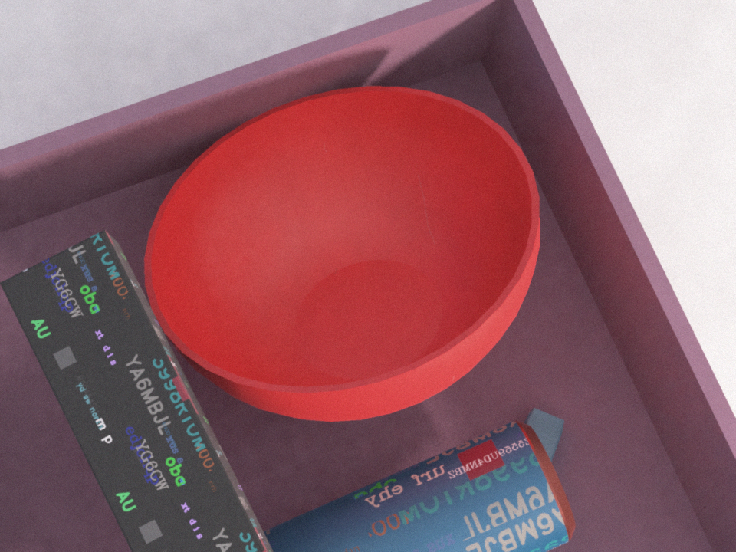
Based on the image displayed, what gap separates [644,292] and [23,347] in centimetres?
26.5

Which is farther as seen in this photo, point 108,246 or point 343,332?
point 343,332

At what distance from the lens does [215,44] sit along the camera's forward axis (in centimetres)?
78.7

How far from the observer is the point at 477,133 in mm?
719

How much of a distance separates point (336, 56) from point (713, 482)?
9.37 inches

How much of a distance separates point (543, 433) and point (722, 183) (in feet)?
0.51

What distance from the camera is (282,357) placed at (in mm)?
724

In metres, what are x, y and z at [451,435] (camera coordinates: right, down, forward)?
(0.037, 0.070, 0.741)

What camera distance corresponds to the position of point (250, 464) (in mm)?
728

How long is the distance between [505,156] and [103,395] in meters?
0.20

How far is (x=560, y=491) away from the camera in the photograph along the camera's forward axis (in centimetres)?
66.7

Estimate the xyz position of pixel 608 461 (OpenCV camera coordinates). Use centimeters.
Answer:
(10.5, 8.1, 74.6)

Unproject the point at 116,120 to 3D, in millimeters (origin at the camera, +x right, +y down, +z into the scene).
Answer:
(-102, -63, 691)

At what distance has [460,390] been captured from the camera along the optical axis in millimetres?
748

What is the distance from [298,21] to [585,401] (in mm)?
221

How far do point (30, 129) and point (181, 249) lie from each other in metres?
0.10

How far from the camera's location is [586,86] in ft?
2.63

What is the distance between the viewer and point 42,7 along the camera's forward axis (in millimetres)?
784

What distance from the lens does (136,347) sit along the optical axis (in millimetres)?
634

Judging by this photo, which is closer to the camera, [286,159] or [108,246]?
[108,246]
